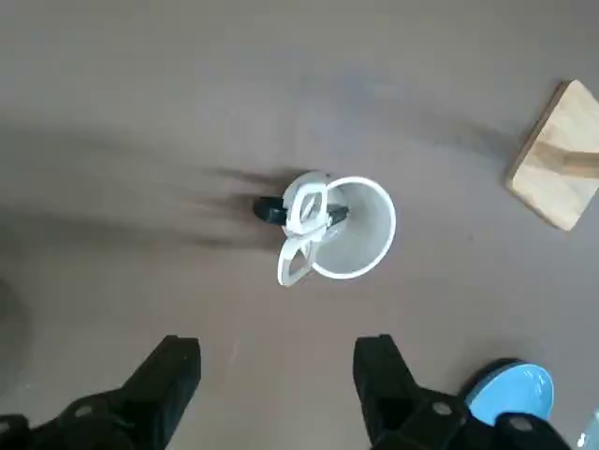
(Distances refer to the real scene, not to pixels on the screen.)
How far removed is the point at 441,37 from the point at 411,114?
3.54 inches

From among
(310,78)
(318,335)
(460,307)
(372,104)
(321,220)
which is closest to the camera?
(321,220)

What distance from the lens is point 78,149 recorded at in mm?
313

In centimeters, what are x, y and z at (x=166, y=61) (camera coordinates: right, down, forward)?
(-12.1, -14.8, 31.9)

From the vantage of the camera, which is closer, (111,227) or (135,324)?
(111,227)

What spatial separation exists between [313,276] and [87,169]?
25.2 centimetres

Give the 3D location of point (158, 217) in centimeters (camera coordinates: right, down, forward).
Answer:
(-13.9, -1.1, 35.0)

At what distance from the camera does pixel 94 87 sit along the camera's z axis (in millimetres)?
306

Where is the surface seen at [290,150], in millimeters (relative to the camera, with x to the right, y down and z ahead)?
(-12, -81, 377)

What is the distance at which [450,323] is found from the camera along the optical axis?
1.700ft

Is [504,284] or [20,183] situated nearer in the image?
[20,183]

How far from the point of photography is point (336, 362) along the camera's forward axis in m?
0.467

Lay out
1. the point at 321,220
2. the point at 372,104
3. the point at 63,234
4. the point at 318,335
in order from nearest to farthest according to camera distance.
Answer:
the point at 321,220 < the point at 63,234 < the point at 372,104 < the point at 318,335

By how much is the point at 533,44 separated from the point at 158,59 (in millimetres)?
439

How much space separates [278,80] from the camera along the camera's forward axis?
0.354 metres

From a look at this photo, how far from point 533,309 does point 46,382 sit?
65.7 cm

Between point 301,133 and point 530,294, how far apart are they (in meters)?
0.450

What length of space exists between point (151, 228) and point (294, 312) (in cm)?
18.6

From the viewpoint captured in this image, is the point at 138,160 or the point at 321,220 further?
the point at 138,160

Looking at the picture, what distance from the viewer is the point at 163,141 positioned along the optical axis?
33.4 cm

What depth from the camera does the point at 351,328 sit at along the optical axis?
0.461 metres

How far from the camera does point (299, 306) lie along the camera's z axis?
0.427m

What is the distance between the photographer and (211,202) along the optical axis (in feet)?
1.191
